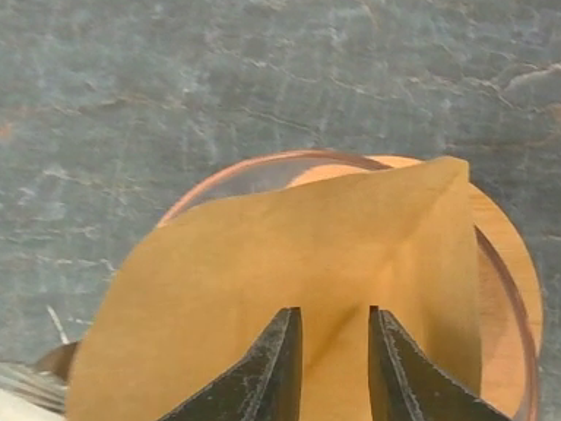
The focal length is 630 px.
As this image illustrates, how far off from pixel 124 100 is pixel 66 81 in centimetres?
5.1

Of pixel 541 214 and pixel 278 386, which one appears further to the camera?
pixel 541 214

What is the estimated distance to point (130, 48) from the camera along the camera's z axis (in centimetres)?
45.3

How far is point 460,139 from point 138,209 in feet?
0.72

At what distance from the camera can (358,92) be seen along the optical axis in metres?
0.39

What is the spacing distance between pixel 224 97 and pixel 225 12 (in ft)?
0.19

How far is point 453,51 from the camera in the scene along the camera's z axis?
37.4 cm

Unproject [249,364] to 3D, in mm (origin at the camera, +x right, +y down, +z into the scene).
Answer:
(-5, 26, 105)

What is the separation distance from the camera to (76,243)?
1.492ft

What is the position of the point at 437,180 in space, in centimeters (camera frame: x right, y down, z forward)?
(3.6, -0.7, 14.1)

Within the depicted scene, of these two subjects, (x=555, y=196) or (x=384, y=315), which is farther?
(x=555, y=196)

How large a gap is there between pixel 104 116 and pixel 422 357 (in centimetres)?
38.9

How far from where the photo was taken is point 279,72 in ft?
1.35

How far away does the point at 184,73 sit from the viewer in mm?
436

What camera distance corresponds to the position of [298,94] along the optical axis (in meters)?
0.41

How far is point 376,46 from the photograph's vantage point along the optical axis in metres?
0.39

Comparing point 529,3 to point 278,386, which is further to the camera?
point 529,3
